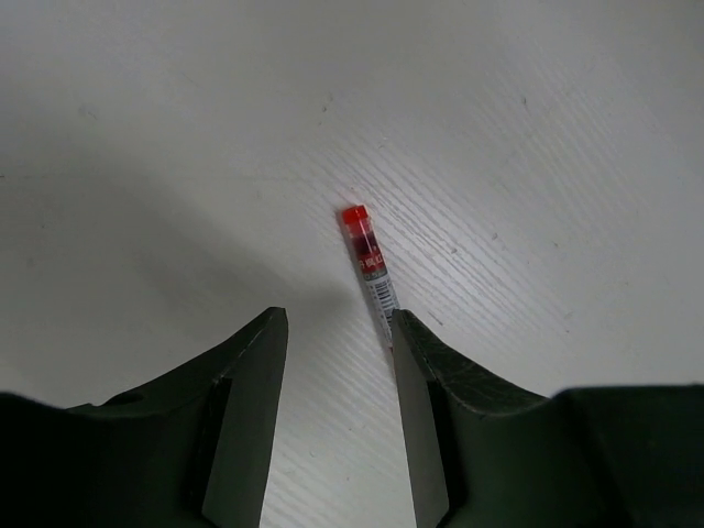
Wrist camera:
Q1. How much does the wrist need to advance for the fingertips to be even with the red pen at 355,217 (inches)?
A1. 1.5 in from the fingertips.

